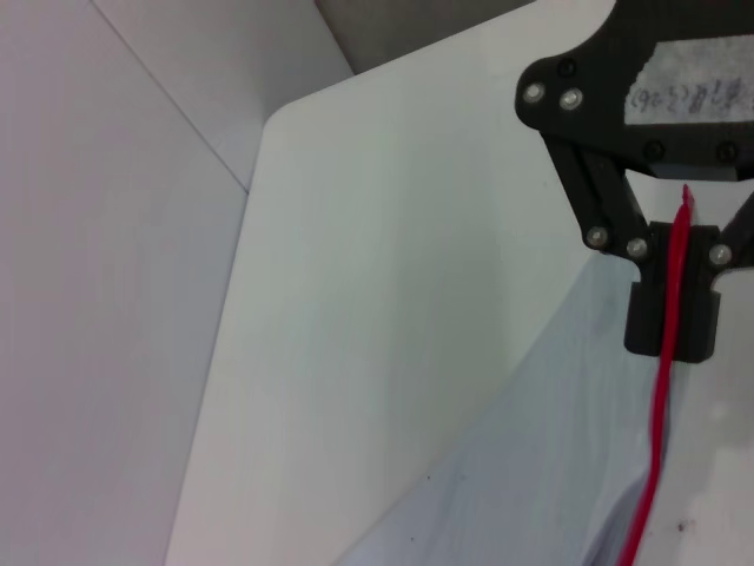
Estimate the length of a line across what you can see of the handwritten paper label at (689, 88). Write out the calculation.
Actual size ≈ 1.3 cm
Endpoints: (688, 40), (690, 123)
Apparent size = √((690 − 688)² + (123 − 40)²) = 83 px
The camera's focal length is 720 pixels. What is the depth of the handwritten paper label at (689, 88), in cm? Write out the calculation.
Distance = focal length × actual size / apparent size = 720 × 1.3 / 83 = 11.3 cm
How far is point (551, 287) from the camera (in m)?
0.417
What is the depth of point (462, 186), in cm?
49.7
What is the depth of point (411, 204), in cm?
51.6
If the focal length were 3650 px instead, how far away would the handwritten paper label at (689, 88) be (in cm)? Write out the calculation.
Distance = focal length × actual size / apparent size = 3650 × 1.3 / 83 = 57.2 cm
